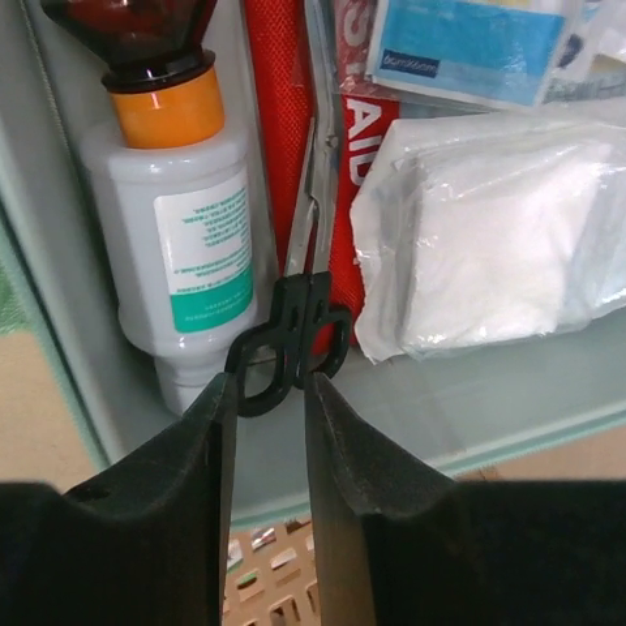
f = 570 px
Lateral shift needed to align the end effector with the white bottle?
left by 0.9 inches
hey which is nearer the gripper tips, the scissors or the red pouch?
the scissors
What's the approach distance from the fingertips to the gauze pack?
2.1 inches
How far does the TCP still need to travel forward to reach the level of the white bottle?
1.1 inches
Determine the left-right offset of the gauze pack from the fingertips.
right by 2.8 inches
